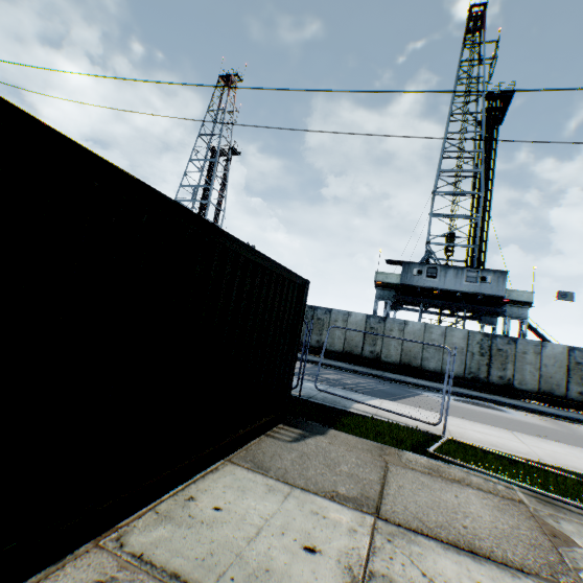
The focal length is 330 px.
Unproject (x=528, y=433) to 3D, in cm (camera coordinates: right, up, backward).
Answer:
(793, -473, -1153)

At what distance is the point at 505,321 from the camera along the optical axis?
83.0 ft

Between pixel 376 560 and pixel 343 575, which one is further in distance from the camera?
pixel 376 560

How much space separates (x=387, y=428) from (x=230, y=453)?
4404 millimetres

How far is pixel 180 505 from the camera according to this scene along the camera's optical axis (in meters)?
3.57

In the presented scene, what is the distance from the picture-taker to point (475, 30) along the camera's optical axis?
33.4 metres

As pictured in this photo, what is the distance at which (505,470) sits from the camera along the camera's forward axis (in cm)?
659

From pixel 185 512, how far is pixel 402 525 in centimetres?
245

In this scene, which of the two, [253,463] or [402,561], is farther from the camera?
[253,463]

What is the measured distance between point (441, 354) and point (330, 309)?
746 cm

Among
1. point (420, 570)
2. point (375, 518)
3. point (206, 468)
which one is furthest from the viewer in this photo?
point (206, 468)

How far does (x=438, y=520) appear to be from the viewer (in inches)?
167

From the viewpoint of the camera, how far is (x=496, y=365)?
19788mm

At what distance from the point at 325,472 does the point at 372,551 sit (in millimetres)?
1610

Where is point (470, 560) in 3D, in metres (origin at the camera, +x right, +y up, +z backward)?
(1.83, -2.74, -3.57)

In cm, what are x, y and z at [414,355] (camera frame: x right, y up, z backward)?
(772, -402, -2132)

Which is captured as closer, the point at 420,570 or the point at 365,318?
the point at 420,570

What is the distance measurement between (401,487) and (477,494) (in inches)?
50.2

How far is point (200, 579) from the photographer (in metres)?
2.68

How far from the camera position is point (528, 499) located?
540 cm

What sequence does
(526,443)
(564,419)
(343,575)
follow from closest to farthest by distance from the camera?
(343,575), (526,443), (564,419)

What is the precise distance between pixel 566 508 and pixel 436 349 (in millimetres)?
16289

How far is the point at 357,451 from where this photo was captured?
20.1 feet
